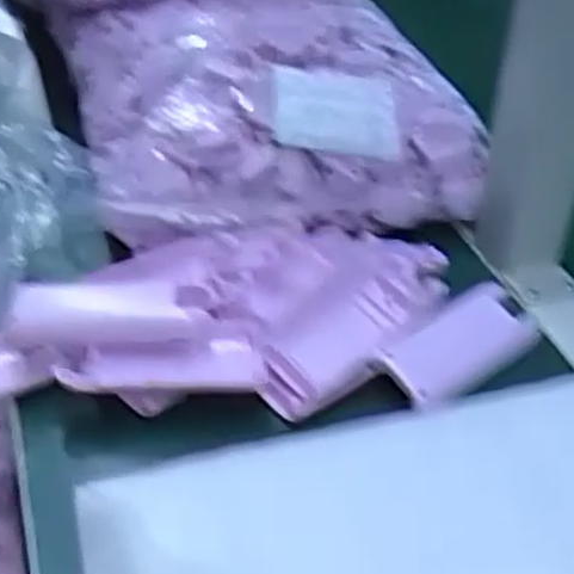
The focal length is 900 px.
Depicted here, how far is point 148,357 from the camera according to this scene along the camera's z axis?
0.470 metres

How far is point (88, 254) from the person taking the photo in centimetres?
56.8

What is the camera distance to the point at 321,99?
55.3 cm

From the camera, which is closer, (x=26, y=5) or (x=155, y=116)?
(x=155, y=116)

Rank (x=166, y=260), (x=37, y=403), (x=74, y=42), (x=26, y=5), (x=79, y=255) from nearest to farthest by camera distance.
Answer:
(x=37, y=403)
(x=166, y=260)
(x=79, y=255)
(x=74, y=42)
(x=26, y=5)

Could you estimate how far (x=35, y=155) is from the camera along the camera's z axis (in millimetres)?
571

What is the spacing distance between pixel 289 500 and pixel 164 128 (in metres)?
0.239

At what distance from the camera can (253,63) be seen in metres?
0.569

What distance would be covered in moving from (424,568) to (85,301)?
22.5 cm

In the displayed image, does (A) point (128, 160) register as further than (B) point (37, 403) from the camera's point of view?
Yes

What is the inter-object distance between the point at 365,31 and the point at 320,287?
21.8 cm

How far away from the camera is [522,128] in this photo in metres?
0.529

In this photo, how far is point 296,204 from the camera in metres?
0.545

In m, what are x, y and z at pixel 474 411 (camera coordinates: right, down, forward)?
(0.093, 0.062, 0.458)

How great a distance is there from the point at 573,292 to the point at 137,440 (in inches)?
11.08

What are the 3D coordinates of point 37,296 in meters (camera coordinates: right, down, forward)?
(-0.137, 0.005, 0.490)

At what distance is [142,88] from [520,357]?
0.284 metres

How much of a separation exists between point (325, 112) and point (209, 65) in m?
0.078

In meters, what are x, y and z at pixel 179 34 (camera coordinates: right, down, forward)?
(-0.075, -0.177, 0.620)

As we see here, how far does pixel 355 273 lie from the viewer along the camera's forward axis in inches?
20.81

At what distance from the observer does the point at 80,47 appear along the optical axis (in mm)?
695

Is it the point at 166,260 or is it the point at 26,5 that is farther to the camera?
the point at 26,5

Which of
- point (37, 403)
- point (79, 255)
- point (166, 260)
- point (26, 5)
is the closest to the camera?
point (37, 403)
